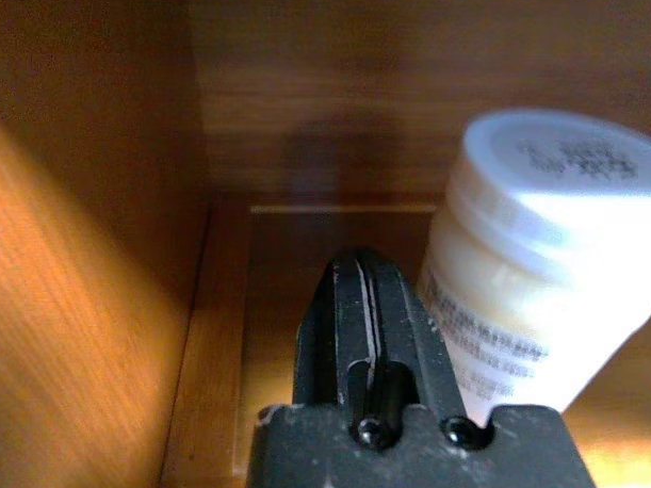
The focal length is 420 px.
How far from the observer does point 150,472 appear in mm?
141

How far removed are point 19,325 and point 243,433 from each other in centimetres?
10.9

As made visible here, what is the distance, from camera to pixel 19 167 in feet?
0.249

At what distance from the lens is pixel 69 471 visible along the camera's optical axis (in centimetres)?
9.7

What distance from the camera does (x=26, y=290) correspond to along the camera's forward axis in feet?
0.260

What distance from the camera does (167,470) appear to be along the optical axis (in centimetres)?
14.4

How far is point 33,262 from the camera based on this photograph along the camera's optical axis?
8.1cm

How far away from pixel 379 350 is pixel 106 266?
3.11 inches

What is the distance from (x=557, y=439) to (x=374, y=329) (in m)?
0.031

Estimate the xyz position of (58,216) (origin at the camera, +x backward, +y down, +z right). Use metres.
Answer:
(-0.088, -0.006, -0.056)

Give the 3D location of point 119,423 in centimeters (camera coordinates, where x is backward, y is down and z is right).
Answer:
(-12.1, 5.2, -5.9)

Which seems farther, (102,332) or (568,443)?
(102,332)

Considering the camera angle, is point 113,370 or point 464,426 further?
point 113,370

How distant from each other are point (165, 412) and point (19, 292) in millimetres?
103

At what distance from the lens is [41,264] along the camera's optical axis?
84 mm

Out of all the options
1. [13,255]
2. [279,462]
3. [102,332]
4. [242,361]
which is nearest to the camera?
[279,462]

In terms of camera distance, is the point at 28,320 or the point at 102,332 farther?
the point at 102,332

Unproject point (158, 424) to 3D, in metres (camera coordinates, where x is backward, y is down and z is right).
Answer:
(-0.154, 0.066, -0.061)

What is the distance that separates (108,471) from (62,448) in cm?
2.6

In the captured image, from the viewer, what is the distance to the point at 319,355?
7.2 cm

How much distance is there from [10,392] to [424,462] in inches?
2.92

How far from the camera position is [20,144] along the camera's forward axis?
76mm

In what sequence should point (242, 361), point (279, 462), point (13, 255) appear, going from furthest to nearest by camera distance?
point (242, 361), point (13, 255), point (279, 462)
